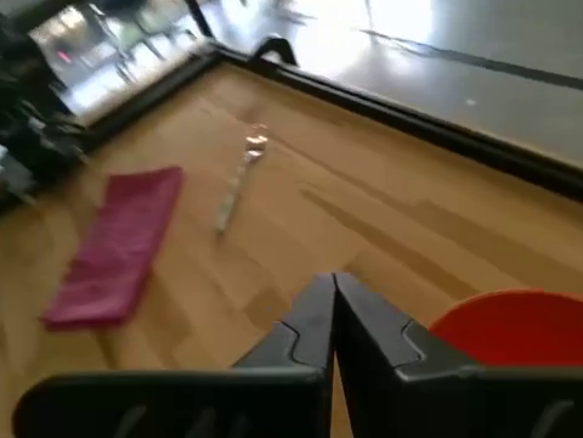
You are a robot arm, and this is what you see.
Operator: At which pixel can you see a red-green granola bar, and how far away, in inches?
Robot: not in the image
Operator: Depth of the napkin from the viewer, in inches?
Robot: 19.2 inches
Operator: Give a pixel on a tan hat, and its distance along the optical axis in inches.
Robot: not found
